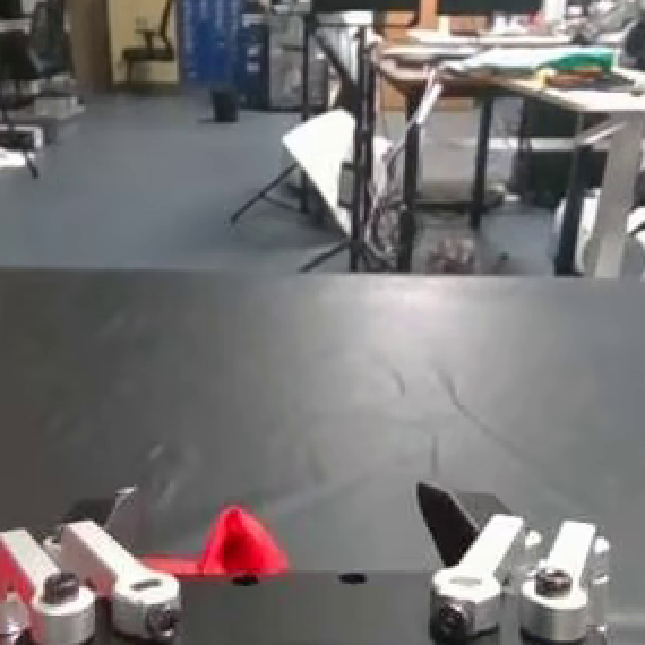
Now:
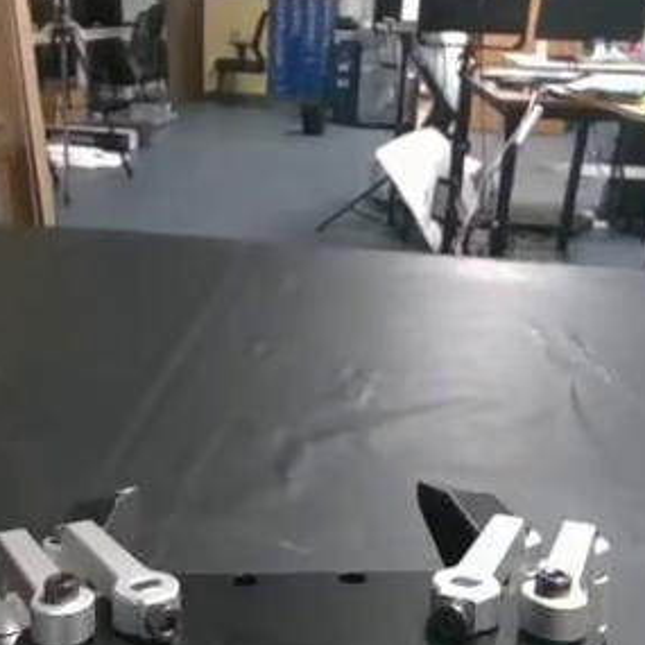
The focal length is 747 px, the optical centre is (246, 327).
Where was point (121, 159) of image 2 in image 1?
[24, 158]
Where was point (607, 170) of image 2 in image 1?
[515, 143]
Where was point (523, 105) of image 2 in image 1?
[422, 84]
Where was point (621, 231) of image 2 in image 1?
[531, 204]
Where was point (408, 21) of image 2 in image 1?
[304, 2]
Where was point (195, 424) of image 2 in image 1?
out of view
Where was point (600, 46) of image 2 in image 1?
[500, 19]
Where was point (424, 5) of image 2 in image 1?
out of view
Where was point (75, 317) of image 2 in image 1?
out of view
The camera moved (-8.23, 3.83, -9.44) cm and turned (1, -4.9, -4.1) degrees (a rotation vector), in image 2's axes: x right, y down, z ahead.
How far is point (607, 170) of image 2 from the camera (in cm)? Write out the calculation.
In image 1: (515, 143)
Lens distortion: small
Without the rotation = (515, 143) rotated by (-1, 4.9, 4.1) degrees = (601, 173)
Parallax in x = 601 - 607 = -6 px, too small to triangulate
Estimated depth ≈ 388.6 cm
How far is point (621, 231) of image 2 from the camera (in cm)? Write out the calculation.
In image 1: (531, 204)
Lens distortion: small
Without the rotation = (531, 204) rotated by (-1, 4.9, 4.1) degrees = (614, 237)
Parallax in x = 614 - 621 = -7 px, too small to triangulate
Estimated depth ≈ 360.6 cm
